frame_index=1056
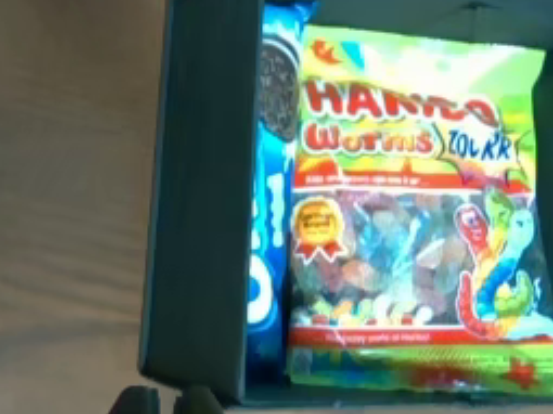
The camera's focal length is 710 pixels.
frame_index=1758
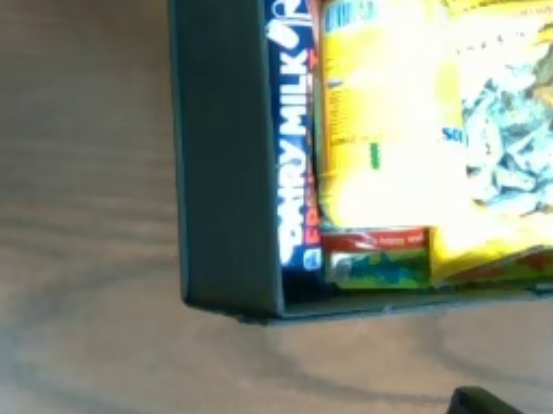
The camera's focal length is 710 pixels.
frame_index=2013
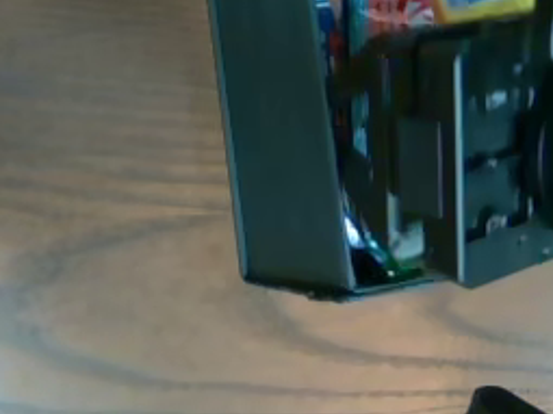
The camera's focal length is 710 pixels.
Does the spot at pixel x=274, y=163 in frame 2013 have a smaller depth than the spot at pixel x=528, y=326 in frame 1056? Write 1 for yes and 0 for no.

1

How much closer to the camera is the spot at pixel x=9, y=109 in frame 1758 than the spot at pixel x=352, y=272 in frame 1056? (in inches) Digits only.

2.6

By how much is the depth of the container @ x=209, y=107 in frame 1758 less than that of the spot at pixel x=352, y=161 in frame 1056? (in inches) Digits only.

2.8

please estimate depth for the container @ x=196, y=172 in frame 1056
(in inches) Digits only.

11.6

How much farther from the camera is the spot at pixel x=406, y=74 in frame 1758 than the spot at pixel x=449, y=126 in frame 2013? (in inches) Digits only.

3.6

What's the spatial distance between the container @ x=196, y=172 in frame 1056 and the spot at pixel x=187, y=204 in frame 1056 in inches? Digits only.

0.6

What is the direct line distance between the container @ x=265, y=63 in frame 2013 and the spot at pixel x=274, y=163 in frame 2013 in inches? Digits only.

1.5

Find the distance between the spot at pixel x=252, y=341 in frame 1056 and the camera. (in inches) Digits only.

12.1

